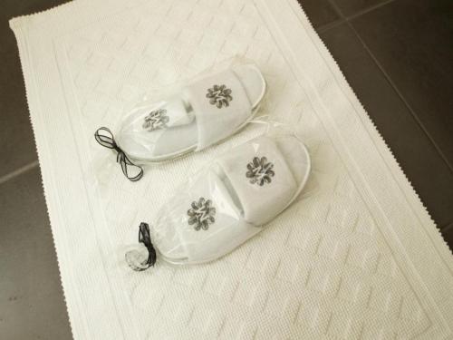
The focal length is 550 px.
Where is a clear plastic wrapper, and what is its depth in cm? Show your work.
Position in the image: (226, 202)
Opposite edges: (130, 266), (305, 148)
Size in pixels = sqrt((305 - 130)^2 + (266 - 148)^2) = 211 px
Physical size: about 33.2 cm
Distance = focal length * physical size / size in pixels = 550 * 33.2 / 211 = 86.5 cm
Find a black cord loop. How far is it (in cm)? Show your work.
Position in the image: (120, 153)
Opposite edges: (98, 129), (139, 179)
Size in pixels = sqrt((139 - 98)^2 + (179 - 129)^2) = 65 px
Physical size: about 11.0 cm
Distance = focal length * physical size / size in pixels = 550 * 11.0 / 65 = 93.1 cm
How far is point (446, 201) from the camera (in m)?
0.914
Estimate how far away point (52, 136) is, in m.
0.963
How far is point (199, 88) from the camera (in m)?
0.910
